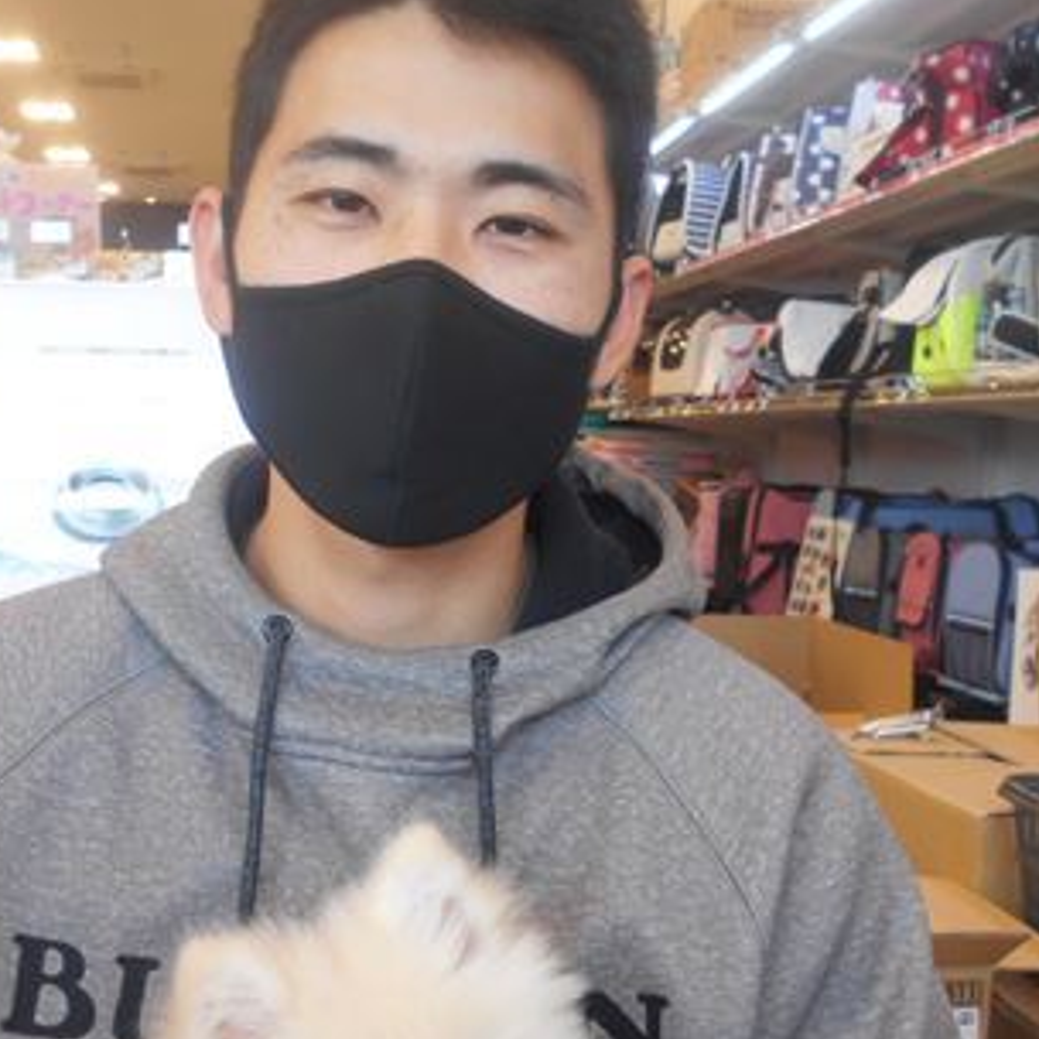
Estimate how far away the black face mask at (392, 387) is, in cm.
56.3
